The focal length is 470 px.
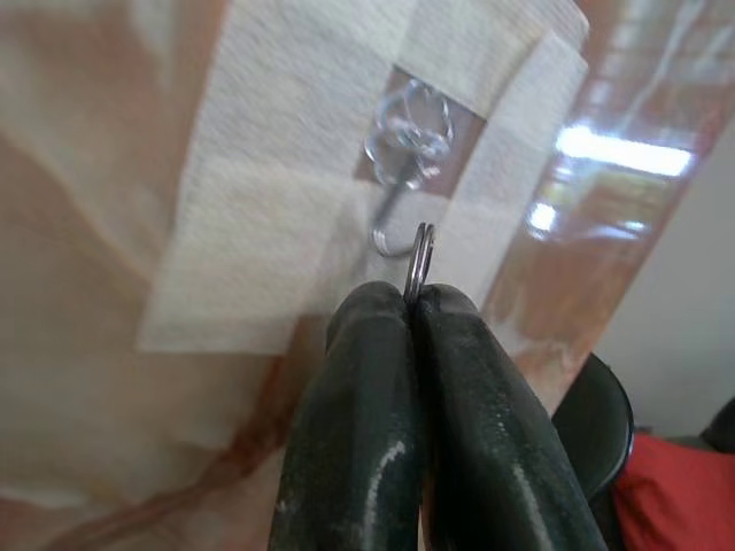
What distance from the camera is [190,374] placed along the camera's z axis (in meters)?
0.098

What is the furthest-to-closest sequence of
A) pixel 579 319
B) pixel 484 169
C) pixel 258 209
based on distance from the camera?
pixel 579 319
pixel 484 169
pixel 258 209

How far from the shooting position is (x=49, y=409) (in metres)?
0.084

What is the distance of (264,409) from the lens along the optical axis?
117mm

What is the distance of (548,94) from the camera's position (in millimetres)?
120

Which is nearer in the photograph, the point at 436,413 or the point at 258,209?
the point at 436,413

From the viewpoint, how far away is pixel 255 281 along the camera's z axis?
0.314 ft

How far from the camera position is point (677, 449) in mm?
820

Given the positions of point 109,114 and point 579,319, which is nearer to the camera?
point 109,114

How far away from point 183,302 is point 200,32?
0.154ft

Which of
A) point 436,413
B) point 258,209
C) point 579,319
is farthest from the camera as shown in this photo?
point 579,319

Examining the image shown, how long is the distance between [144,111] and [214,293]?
0.119 feet

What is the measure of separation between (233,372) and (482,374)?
6.3 cm

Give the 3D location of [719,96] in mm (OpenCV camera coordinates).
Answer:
(134, -64, 176)

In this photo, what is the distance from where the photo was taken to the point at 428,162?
108 millimetres

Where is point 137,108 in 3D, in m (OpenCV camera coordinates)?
(-0.034, -0.023, 0.069)

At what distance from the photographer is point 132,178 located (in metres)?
0.073

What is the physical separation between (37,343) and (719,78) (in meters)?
0.220

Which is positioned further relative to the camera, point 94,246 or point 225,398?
point 225,398

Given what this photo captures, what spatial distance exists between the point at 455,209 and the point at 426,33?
0.044m

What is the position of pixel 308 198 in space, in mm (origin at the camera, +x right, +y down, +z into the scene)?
(-11, -14, 94)

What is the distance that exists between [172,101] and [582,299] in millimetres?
179

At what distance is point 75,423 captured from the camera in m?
0.089
